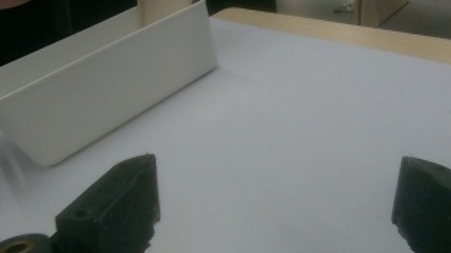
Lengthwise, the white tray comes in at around 10.2 inches.
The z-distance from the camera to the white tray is 12.7 inches.
